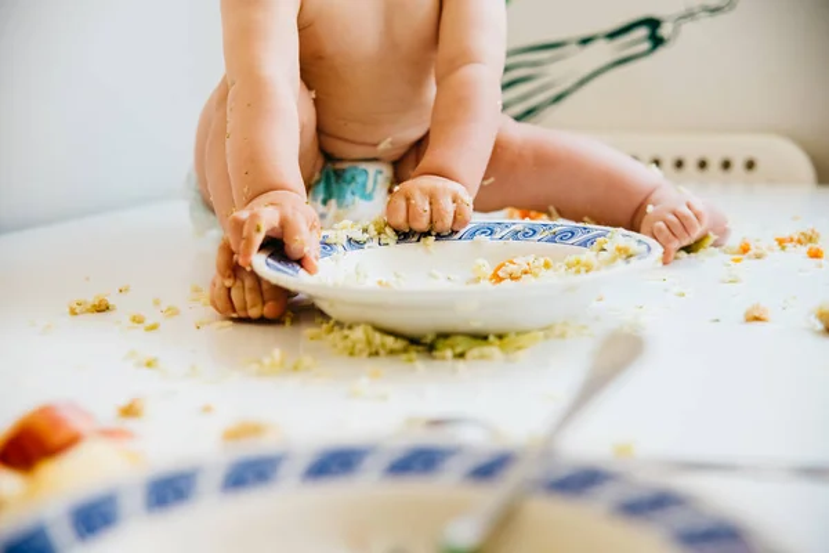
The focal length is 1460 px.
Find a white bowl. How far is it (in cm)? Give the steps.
Position in the image: (458, 296)
Endpoints: (261, 277), (659, 260)
Apparent size = √((659 − 261)² + (277 − 260)²) = 398 px
Actual size ≈ 22.5 cm
Distance from the camera = focal length × actual size / apparent size = 1460 × 22.5 / 398 = 82.5 cm
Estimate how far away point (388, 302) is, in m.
0.792
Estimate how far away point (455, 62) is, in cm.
108.4
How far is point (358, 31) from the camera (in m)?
1.139
